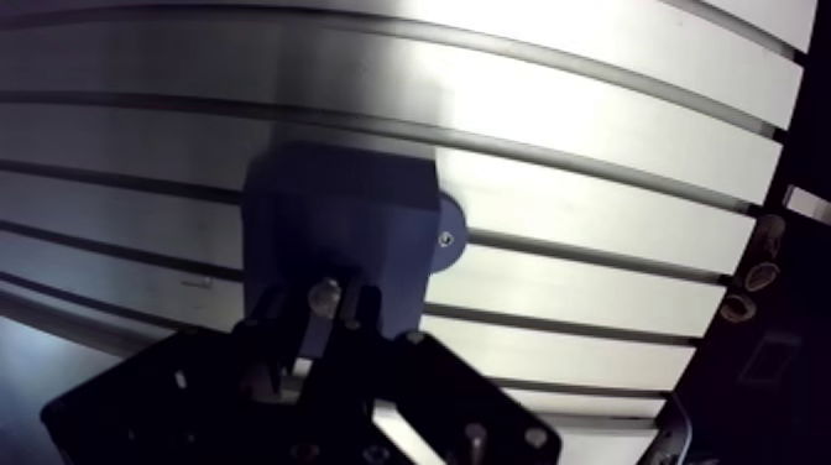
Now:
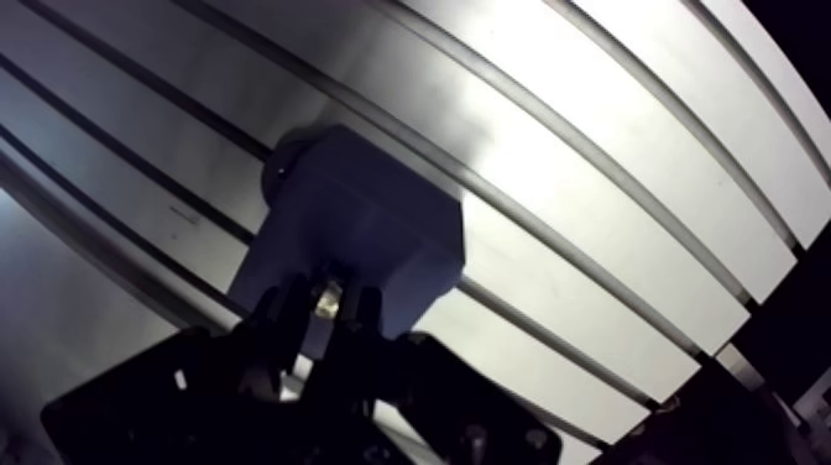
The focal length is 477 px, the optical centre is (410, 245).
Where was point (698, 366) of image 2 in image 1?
[753, 221]
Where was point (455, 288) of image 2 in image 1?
[468, 244]
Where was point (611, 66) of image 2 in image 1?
out of view
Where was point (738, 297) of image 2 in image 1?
[762, 132]
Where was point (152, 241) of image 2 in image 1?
[184, 320]
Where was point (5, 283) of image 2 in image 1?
hidden
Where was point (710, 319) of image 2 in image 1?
[742, 167]
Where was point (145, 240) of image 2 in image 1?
[179, 322]
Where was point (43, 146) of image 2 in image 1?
[59, 279]
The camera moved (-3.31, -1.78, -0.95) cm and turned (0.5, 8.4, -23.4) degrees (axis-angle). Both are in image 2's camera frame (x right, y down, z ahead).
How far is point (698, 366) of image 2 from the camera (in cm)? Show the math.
In image 1: (753, 221)
Lens distortion: too large to triangulate
Depth by eye ≈ 27.5 cm
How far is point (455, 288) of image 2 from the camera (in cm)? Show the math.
In image 1: (468, 244)
Lens distortion: small
Corrected for the turn = (468, 244) rotated by (-0.5, -8.4, 23.4) degrees = (395, 257)
Parallax in x = 395 - 455 = -60 px
Pixels from centre = 395 - 410 = -15 px
Depth = (focal length × move right - pixels from centre × move ahead) / parallax = (477 × (-3.31) - (-15) × (-0.95)) / (-60) = (-1578.87 - 14.25) / (-60) = -1593.12 / (-60) = 26.6 cm
